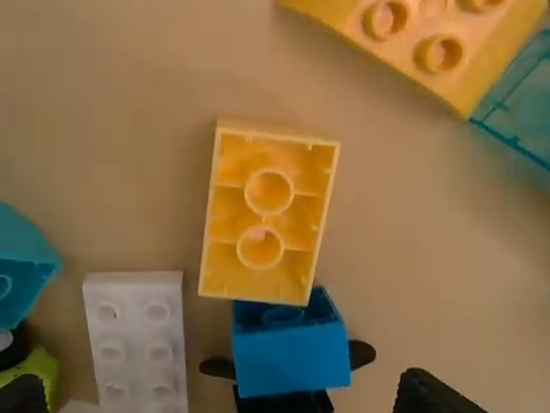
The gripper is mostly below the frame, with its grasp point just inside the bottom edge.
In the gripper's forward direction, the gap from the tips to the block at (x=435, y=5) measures 5 centimetres.
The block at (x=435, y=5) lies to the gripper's right.
